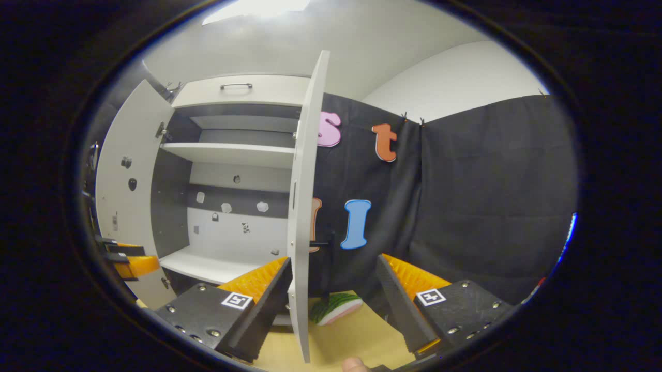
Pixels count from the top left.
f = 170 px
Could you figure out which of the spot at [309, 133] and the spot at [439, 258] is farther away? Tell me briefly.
The spot at [439, 258] is further away.
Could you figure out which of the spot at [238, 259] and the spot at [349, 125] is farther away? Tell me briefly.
The spot at [349, 125] is further away.
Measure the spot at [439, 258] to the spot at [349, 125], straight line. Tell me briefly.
My estimate is 98.0 centimetres.
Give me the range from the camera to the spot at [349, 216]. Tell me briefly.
That's 84.2 centimetres.
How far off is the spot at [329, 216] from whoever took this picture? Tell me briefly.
Estimated at 81.8 centimetres.
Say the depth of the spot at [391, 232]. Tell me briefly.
About 88.2 centimetres from the camera.
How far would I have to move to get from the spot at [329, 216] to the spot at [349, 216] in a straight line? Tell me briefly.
Just about 10.9 centimetres.
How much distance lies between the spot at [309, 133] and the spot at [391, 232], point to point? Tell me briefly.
The distance is about 87.0 centimetres.
